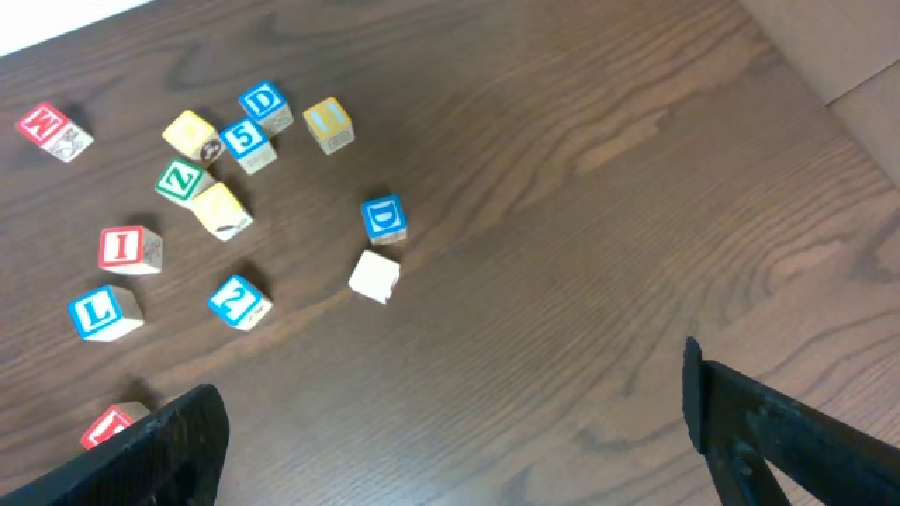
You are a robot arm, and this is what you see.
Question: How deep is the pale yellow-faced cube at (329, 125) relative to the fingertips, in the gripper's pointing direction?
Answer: Looks like 32.7 cm.

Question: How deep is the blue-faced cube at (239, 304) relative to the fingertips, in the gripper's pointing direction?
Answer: Looks like 22.3 cm.

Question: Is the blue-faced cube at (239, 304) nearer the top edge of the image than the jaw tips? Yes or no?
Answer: Yes.

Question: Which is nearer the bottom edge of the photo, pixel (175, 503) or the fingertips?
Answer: Pixel (175, 503) is closer to the bottom edge than the fingertips.

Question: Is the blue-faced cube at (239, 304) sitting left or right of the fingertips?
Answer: The blue-faced cube at (239, 304)? left.

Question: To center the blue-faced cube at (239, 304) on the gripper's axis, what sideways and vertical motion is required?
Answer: It's 15.7 cm to the left and 10.8 cm down.

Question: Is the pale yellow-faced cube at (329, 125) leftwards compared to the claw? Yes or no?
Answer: Yes.

